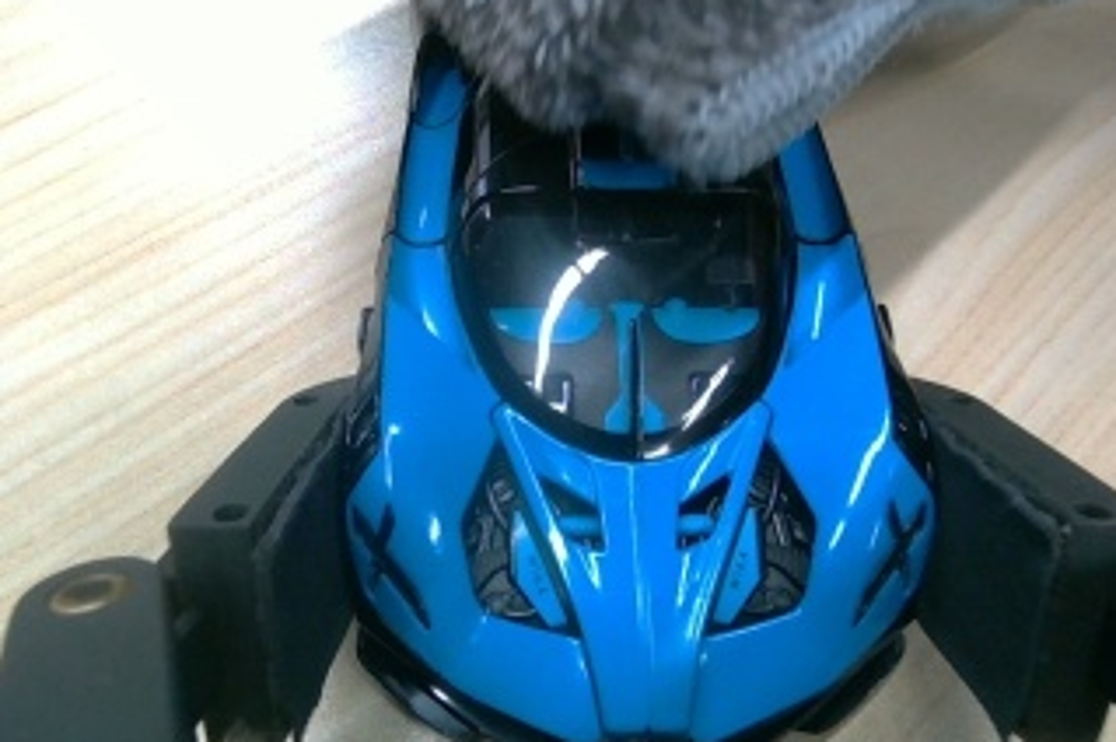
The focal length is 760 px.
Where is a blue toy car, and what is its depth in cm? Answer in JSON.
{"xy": [638, 516], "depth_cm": 7.5}
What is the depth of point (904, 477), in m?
0.077
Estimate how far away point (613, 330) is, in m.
0.082
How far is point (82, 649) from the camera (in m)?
0.052
